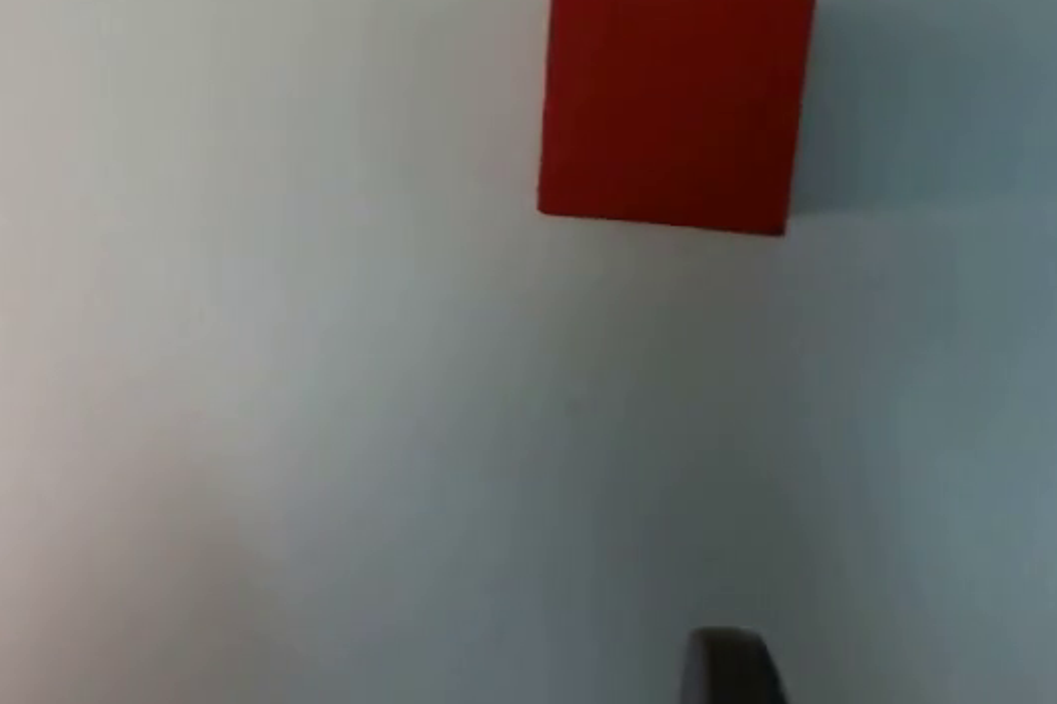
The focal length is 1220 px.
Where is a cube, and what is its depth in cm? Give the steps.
Pixel: (675, 93)
Endpoints: (546, 81), (801, 104)
Size in the image = sqrt((801 - 546)**2 + (104 - 81)**2) = 256 px
Real size ~ 4.9 cm
Depth = focal length * real size / size in the image = 1220 * 4.9 / 256 = 23.4 cm
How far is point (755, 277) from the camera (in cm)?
28.6
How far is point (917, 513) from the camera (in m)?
0.29
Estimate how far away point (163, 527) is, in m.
0.33
